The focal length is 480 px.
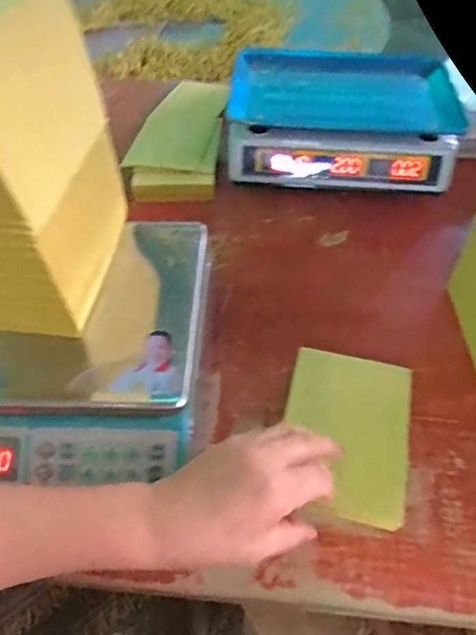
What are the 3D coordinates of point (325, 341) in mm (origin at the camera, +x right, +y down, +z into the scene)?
(99, 28, 547)

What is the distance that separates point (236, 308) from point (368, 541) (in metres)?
0.29

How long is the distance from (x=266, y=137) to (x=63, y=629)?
0.85 meters

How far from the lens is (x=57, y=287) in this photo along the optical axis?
38.6 centimetres

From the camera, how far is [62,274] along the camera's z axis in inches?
15.47

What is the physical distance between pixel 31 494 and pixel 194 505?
0.10m

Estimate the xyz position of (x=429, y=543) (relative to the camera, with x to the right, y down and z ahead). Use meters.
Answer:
(0.162, 0.192, 0.404)

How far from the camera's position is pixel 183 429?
0.39 m

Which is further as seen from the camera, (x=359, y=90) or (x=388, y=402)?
(x=359, y=90)

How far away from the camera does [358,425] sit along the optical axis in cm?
44.6

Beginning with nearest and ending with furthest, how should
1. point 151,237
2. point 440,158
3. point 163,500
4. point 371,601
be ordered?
point 163,500 < point 371,601 < point 151,237 < point 440,158

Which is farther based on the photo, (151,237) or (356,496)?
(151,237)

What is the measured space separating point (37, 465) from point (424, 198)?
0.60 metres

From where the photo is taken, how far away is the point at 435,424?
18.74 inches

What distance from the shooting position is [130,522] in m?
0.30

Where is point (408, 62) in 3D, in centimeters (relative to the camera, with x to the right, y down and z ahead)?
(26.9, -40.2, 76.1)

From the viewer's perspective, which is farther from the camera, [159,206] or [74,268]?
[159,206]

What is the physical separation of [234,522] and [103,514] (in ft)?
0.27

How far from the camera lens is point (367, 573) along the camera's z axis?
0.39 metres

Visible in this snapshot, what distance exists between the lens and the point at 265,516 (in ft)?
1.01

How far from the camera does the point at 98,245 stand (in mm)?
450

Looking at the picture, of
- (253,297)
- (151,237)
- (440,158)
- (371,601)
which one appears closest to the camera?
(371,601)

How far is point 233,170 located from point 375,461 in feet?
1.49
